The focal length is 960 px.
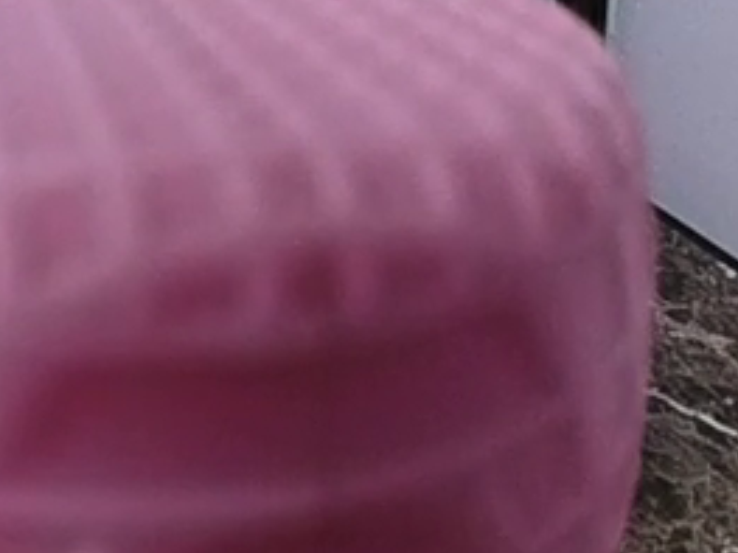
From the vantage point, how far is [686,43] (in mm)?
647

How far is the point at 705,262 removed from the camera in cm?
63.8

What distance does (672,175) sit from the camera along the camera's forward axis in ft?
2.306

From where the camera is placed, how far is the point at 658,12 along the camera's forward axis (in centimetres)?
65.7

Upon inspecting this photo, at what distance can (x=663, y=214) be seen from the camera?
0.710 m
